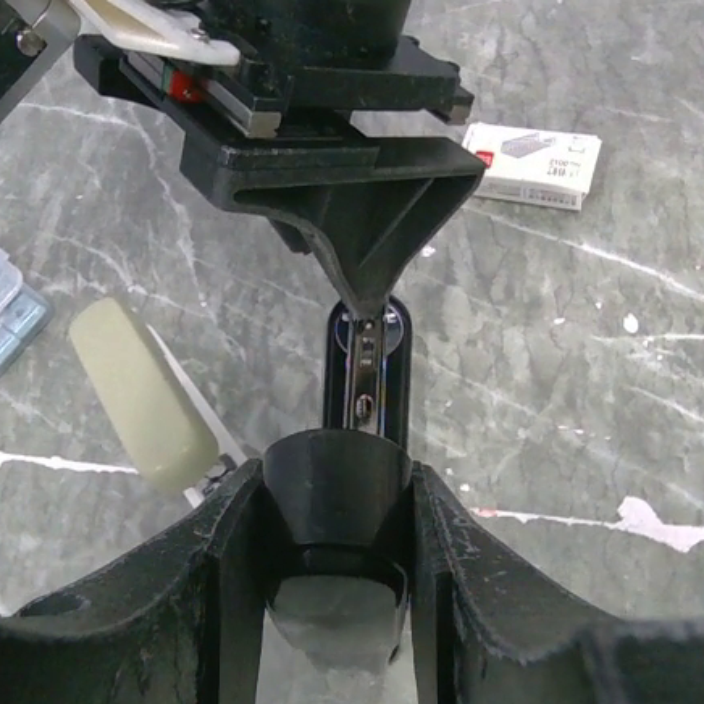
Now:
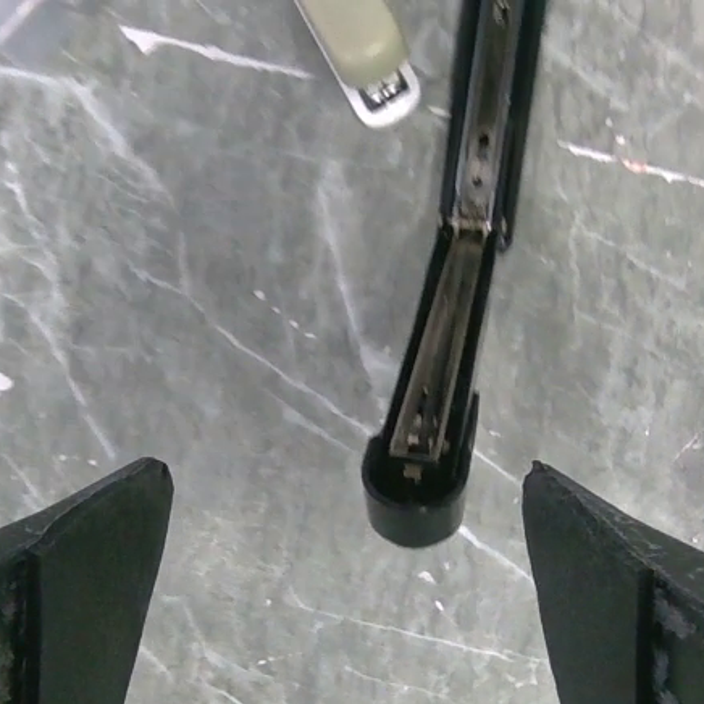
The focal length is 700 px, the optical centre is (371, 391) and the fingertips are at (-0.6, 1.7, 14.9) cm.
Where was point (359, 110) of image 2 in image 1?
[193, 499]
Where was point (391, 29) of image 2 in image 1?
[191, 436]
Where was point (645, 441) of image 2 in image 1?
out of view
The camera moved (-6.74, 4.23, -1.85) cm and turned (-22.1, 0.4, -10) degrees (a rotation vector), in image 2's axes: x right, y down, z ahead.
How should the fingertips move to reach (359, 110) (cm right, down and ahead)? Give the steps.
In image 1: (193, 499)
Lens distortion: small
Corrected for the turn = (193, 499) rotated by (22.1, -0.4, 10) degrees = (191, 192)
Parallax in x = 191 - 359 = -168 px
Pixels from centre = 191 - 371 = -180 px
Depth = (focal length × move right - pixels from centre × move ahead) / parallax = (700 × (-6.74) - (-180) × (-1.85)) / (-168) = (-4718 - 333) / (-168) = -5051 / (-168) = 30.1 cm
Right of the camera = (x - centre x) × depth / focal length = (359 - 371) × 30.1 / 700 = -0.5 cm
Down from the camera = (y - centre y) × depth / focal length = (110 - 391) × 30.1 / 700 = -12.1 cm
From the fingertips = (right, down, depth) - fingertips = (-0.5, -12.1, 30.1) - (-0.6, 1.7, 14.9) = (0.1, -13.8, 15.2) cm
Between the fingers? no
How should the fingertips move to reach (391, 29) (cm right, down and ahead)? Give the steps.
In image 1: (191, 436)
Lens distortion: small
Corrected for the turn = (191, 436) rotated by (22.1, -0.4, 10) degrees = (194, 123)
Parallax in x = 194 - 391 = -197 px
Pixels from centre = 194 - 371 = -177 px
Depth = (focal length × move right - pixels from centre × move ahead) / parallax = (700 × (-6.74) - (-177) × (-1.85)) / (-197) = (-4718 - 327.45) / (-197) = -5045.45 / (-197) = 25.6 cm
Right of the camera ≈ 0.7 cm
Down from the camera ≈ -13.4 cm
From the fingertips = (right, down, depth) - fingertips = (0.7, -13.4, 25.6) - (-0.6, 1.7, 14.9) = (1.3, -15.1, 10.7) cm
Between the fingers? no
